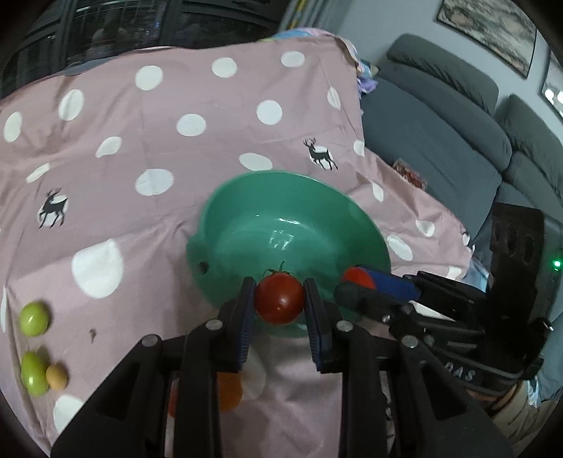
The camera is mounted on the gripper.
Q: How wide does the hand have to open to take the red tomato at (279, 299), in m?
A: ~0.029 m.
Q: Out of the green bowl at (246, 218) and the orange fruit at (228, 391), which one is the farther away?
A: The green bowl.
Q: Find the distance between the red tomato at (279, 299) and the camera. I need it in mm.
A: ~105 mm.
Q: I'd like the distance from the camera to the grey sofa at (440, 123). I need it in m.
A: ~0.576 m.
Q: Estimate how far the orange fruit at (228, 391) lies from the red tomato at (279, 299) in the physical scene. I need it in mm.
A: ~104 mm.
